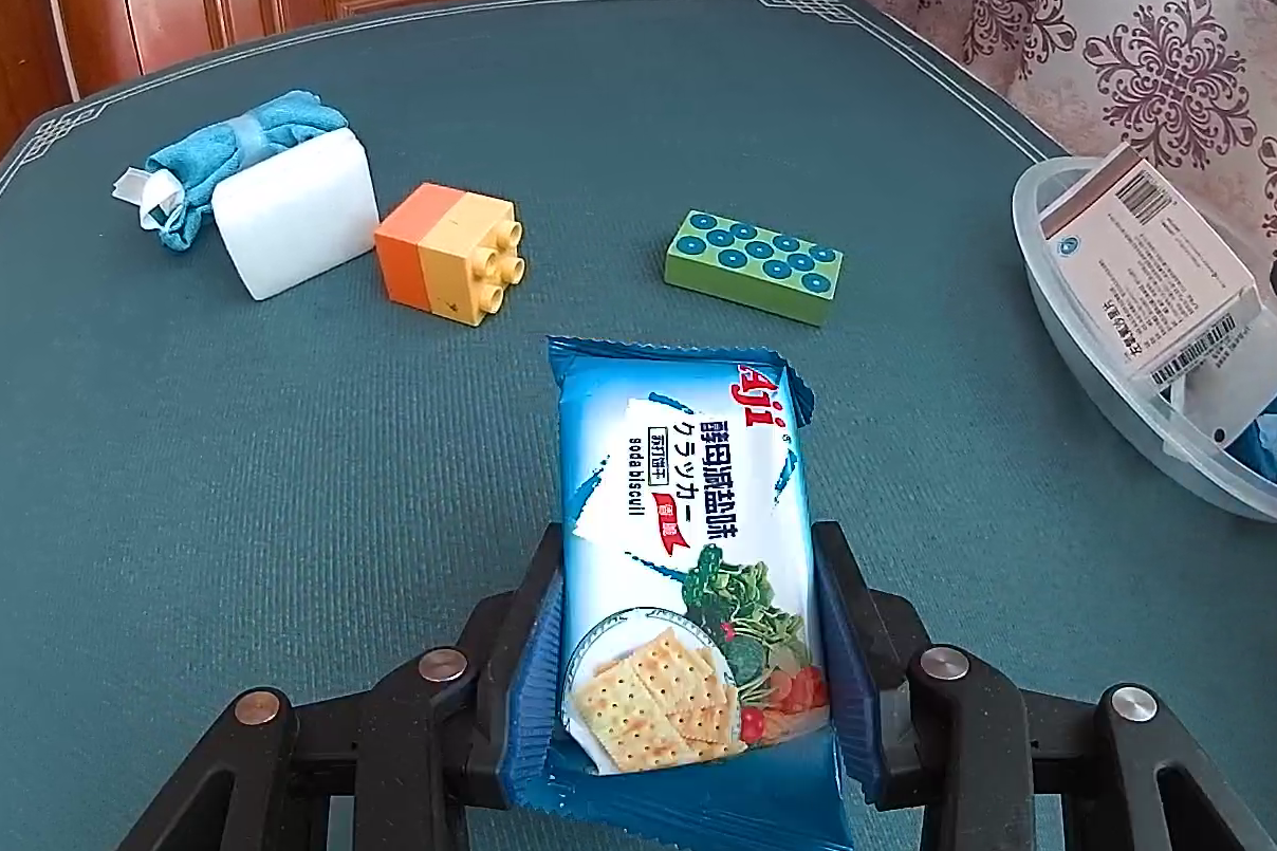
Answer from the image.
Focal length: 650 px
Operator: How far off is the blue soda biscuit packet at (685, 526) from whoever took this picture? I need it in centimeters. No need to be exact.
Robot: 11 cm.
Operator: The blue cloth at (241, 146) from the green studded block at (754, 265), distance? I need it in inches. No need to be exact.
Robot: 9 in.
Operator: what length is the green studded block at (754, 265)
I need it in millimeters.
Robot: 61 mm.
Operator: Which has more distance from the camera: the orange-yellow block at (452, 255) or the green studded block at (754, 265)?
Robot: The green studded block.
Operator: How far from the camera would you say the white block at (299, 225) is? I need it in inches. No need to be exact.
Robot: 8 in.
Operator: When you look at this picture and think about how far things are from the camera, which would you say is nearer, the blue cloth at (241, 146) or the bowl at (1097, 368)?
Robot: The bowl.
